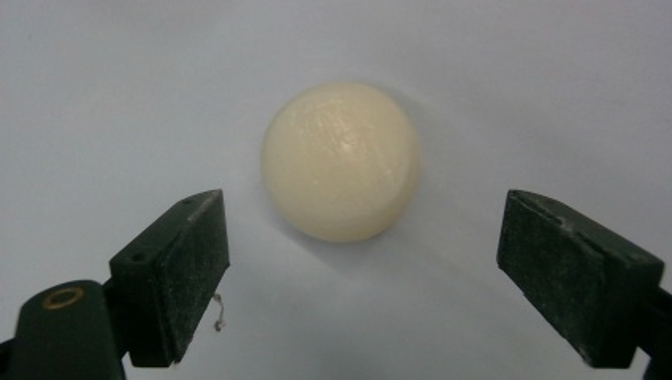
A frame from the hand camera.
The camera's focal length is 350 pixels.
[request] Which one is closer up, the point at x=419, y=81 or the point at x=606, y=314?
[reply] The point at x=606, y=314
[request] Does the camera see the point at x=618, y=257 from a shorter distance than the point at x=322, y=315? (Y/N)
[reply] Y
[request] Is the point at x=330, y=320 less than 12 centimetres away from where the picture was taken? (Y/N)
[reply] N
[request] Where along the depth axis is the point at x=425, y=225, counting from the camera (centimeters)? No need to be exact. Spell it out.
[reply] Sixteen centimetres
